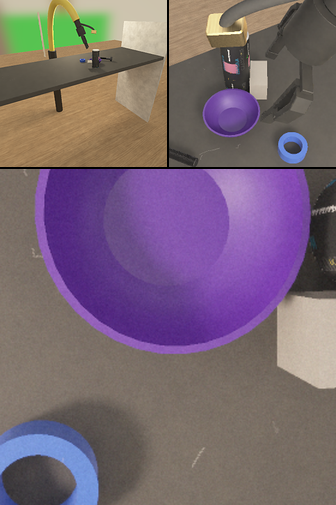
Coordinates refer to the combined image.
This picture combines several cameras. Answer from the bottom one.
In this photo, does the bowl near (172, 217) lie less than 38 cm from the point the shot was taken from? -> yes
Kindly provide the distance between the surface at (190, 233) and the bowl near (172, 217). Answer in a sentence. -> Measured point to point, the surface at (190, 233) and the bowl near (172, 217) are 1.0 cm apart.
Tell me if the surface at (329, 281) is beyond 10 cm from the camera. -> yes
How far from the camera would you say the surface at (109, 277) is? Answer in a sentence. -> The surface at (109, 277) lies at roughly 21.6 cm from the camera.
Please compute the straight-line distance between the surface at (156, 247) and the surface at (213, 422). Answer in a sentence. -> The distance of the surface at (156, 247) from the surface at (213, 422) is about 8.2 cm.
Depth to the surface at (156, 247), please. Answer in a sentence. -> Looking through the camera, the surface at (156, 247) is about 22.2 cm away.
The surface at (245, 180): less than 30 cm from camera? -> yes
